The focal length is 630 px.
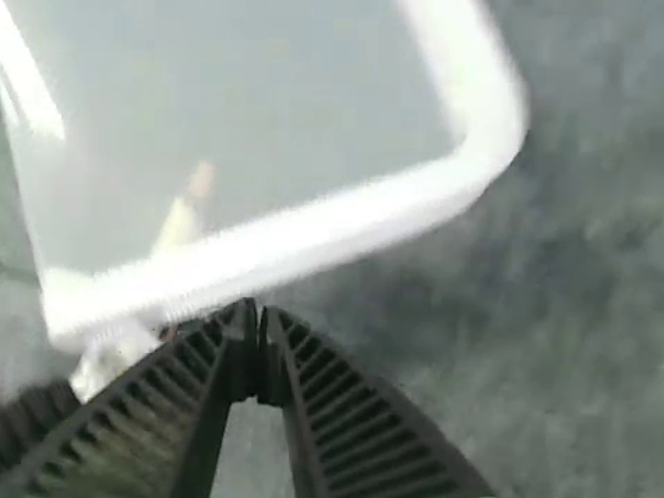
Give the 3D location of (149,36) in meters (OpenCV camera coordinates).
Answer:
(-0.058, -0.067, 0.194)

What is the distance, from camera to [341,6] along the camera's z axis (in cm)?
19.6

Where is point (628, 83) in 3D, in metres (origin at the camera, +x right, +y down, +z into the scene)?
(0.088, -0.049, 0.190)

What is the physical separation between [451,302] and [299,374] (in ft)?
0.257

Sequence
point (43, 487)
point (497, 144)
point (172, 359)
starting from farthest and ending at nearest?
point (497, 144) → point (172, 359) → point (43, 487)

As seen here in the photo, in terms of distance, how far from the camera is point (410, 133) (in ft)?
0.614

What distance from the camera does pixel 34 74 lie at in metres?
0.193

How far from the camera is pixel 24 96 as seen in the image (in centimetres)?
19.1

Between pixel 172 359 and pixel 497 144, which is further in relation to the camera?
pixel 497 144

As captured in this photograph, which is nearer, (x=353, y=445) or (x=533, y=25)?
(x=353, y=445)

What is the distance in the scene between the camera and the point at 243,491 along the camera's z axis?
0.553 ft

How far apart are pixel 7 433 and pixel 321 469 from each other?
0.330 feet

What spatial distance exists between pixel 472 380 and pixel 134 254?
0.332 feet

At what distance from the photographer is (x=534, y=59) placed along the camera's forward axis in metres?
0.192

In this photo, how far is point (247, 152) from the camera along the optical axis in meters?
0.187

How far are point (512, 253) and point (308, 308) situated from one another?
5.9 centimetres

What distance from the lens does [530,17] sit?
0.195 m

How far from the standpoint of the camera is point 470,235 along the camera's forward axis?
181mm

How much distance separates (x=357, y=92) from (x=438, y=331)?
7.5 centimetres

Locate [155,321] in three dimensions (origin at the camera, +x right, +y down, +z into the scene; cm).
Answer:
(-4.5, 1.9, 16.0)

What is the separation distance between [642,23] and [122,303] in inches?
6.76

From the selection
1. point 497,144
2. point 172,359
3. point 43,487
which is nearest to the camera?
point 43,487
